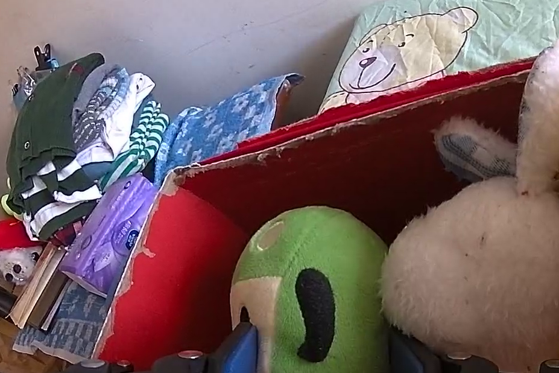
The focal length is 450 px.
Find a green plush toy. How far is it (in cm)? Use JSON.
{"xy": [321, 305], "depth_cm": 12.8}
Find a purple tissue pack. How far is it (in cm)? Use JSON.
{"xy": [104, 239], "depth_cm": 48.8}
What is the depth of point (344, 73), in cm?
46.6
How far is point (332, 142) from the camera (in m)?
0.187
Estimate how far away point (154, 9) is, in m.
0.606
